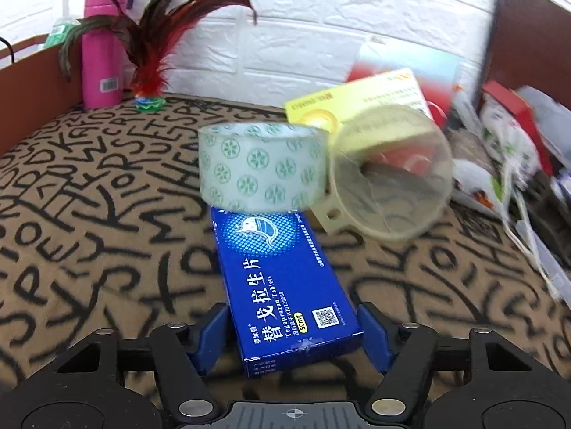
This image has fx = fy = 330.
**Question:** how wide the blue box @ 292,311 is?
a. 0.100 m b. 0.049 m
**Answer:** b

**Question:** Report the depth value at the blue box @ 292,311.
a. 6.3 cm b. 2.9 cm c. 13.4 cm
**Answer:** c

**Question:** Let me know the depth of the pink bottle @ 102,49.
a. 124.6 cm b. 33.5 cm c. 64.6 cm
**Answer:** b

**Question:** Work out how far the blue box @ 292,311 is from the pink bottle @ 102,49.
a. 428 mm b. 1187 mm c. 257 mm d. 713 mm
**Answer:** a

